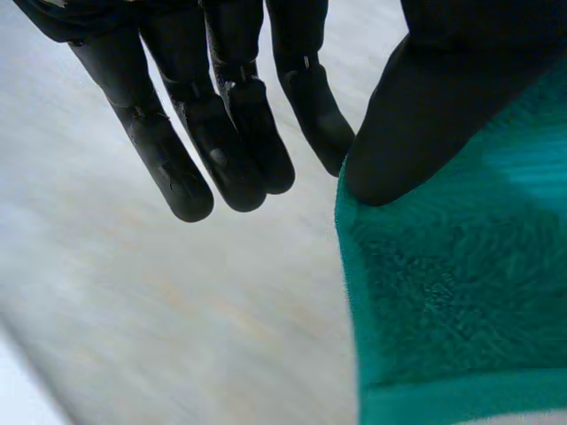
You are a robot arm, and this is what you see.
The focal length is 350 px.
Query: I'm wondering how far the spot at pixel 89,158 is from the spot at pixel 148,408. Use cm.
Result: around 43.7 centimeters
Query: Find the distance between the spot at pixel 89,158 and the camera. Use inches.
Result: around 24.9 inches
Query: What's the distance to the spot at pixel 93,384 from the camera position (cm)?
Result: around 49.6 centimeters
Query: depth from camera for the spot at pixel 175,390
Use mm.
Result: around 477 millimeters
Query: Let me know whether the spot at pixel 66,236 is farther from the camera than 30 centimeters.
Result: yes
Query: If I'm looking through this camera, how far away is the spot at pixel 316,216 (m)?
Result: around 0.532 meters
